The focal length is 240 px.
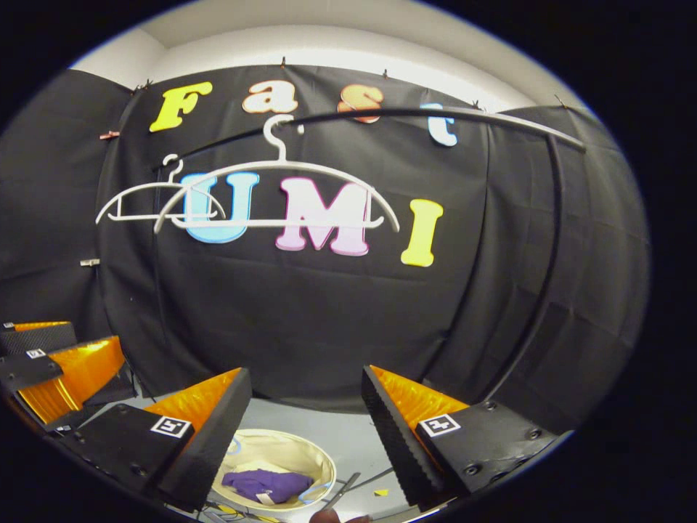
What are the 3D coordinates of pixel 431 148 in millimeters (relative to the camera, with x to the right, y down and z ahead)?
(391, -555, 875)

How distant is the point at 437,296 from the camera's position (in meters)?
0.99

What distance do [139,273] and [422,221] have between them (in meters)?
1.27

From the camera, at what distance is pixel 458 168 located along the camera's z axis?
916 millimetres

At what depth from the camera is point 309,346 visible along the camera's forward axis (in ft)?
2.99

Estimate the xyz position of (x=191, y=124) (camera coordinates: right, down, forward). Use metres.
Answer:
(-0.615, -0.672, 0.646)

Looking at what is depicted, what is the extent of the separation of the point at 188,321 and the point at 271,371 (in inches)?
17.93

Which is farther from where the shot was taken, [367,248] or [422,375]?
[422,375]

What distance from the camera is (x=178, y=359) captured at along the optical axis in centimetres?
83.5

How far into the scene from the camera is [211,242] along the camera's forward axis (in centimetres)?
76.9

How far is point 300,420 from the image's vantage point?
0.90 meters

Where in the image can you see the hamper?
(303, 447)

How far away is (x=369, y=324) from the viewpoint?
94.2cm

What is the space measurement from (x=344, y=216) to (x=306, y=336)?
0.56 metres

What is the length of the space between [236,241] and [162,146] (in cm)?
61.7

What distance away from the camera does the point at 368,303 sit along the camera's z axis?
92.4 centimetres
